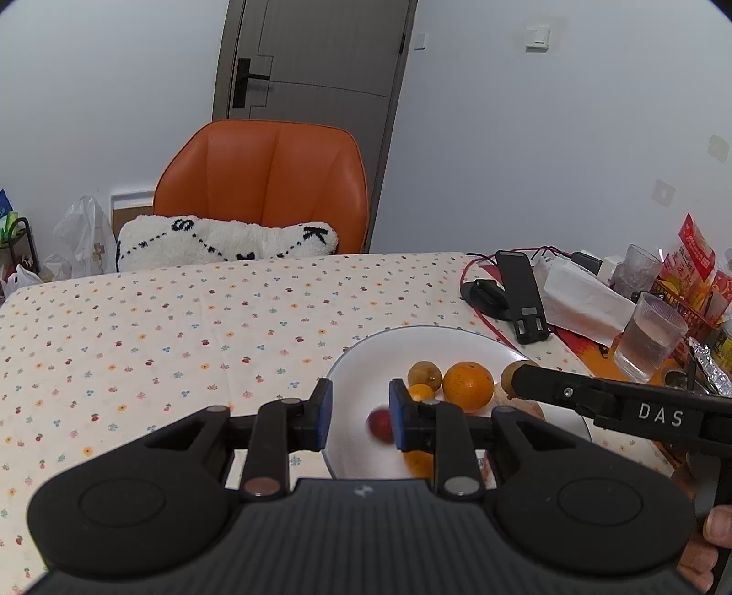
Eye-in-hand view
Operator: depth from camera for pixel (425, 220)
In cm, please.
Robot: 143.7 centimeters
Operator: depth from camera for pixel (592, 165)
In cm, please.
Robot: 71.2 centimeters
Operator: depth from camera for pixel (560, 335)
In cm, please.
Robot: 40.2 centimeters
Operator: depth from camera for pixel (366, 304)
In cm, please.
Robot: 38.2 centimeters
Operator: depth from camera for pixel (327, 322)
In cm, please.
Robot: 34.3 centimeters
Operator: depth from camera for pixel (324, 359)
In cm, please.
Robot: 29.5 centimeters
